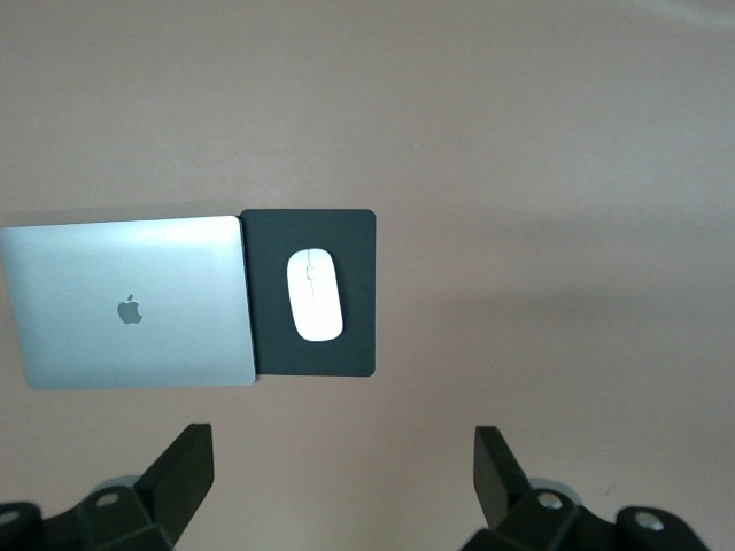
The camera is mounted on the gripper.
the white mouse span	4.4 inches.
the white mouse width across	2.3 inches.
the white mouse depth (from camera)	20.7 inches.
